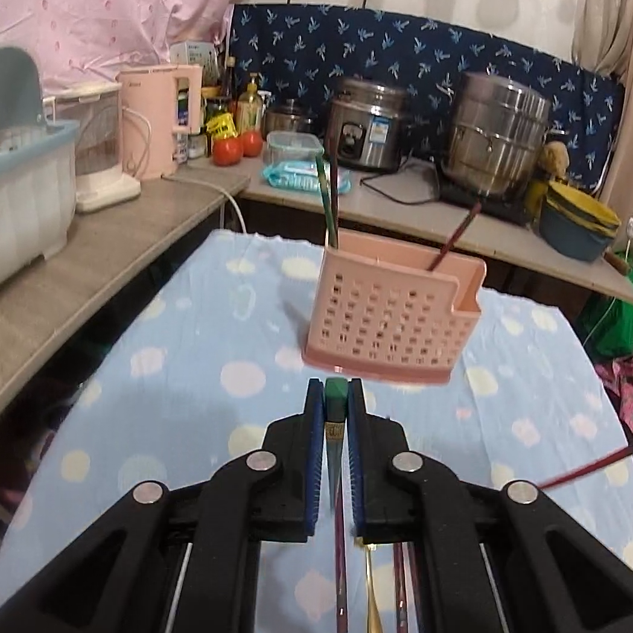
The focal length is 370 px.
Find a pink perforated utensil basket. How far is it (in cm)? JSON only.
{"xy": [386, 318], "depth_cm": 38.2}
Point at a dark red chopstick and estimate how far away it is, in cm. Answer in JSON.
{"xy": [443, 253], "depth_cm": 40.6}
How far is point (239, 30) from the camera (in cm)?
109.0
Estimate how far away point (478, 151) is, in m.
0.855
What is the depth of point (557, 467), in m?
0.342
